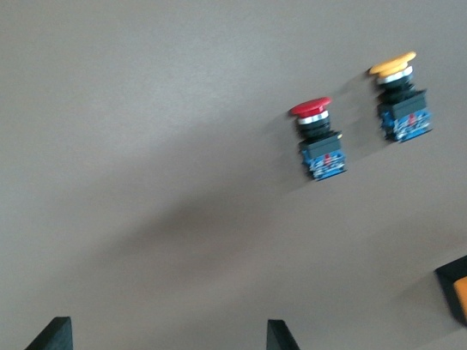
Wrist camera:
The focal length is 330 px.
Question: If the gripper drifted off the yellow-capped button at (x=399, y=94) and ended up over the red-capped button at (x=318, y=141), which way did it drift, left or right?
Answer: Left

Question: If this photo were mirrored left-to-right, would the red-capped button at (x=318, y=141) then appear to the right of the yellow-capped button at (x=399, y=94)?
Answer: Yes

